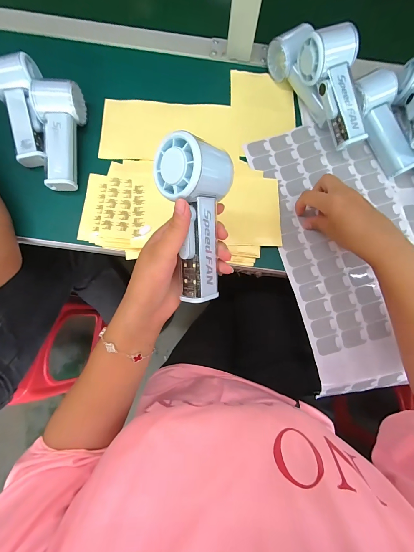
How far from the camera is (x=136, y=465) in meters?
0.21

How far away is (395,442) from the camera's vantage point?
282 millimetres

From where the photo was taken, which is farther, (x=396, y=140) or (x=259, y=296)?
(x=259, y=296)

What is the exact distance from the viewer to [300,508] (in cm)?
18.5

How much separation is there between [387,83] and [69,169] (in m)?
0.46

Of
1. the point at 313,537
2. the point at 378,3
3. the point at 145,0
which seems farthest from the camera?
the point at 145,0

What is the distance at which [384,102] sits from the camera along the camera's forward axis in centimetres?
37.1

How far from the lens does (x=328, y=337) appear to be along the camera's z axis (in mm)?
360

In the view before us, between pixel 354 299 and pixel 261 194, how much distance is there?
0.664 ft

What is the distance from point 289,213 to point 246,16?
297 millimetres

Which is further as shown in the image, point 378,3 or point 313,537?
point 378,3

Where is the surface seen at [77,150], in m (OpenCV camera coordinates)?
(-0.194, -0.187, 0.382)

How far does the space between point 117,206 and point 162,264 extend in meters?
0.19

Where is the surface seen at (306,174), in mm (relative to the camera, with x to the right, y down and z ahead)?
(154, -157, 397)

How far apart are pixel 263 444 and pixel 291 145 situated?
409 millimetres

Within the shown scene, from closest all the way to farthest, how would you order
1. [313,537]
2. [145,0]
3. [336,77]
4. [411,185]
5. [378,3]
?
[313,537], [336,77], [411,185], [378,3], [145,0]

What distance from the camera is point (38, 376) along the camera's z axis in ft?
2.13

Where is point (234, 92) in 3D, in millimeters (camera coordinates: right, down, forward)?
(45, -306, 425)

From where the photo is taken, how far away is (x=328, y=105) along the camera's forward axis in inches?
14.26

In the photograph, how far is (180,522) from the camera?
0.598 ft

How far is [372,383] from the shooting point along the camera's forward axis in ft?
1.22

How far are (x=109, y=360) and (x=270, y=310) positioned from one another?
0.34 meters

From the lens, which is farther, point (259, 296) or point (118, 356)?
point (259, 296)
